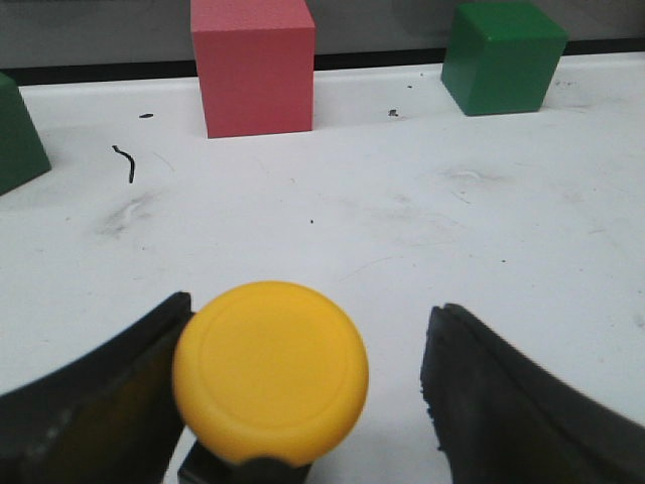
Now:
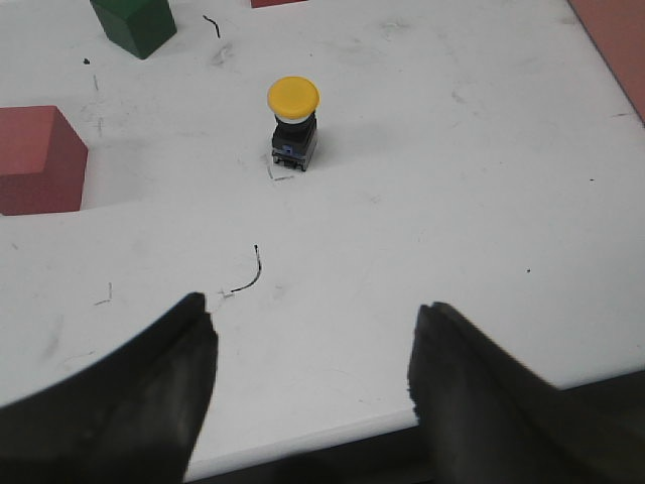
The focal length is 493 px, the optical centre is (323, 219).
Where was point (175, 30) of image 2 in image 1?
[48, 167]
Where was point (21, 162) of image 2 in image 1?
out of view
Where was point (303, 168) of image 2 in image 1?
out of view
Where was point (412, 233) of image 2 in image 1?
out of view
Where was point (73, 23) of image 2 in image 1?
out of view
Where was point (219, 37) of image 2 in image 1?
[130, 183]
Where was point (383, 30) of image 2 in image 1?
[454, 183]
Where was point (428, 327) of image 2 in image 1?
on the gripper
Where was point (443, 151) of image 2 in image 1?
out of view
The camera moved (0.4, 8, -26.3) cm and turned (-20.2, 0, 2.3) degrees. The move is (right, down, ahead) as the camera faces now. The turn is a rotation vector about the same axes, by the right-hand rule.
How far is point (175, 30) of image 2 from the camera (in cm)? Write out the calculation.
In image 1: (48, 167)
Lens distortion: small
With the camera's turn undone = (48, 167) rotated by (20.2, 0, -2.3) degrees = (14, -11)
Disparity in x = 14 - 175 = -161 px
Pixels from centre = 14 - 323 = -309 px
Depth = (focal length · move right - pixels from centre · move ahead) / disparity = (493 · 0.4 - (-309) · (-26.3)) / (-161) = (197.2 - 8126.7) / (-161) = -7929.5 / (-161) = 49.3 cm
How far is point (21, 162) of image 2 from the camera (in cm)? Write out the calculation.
In image 1: out of view, so can't triangulate
Estimated depth ≈ 35.2 cm
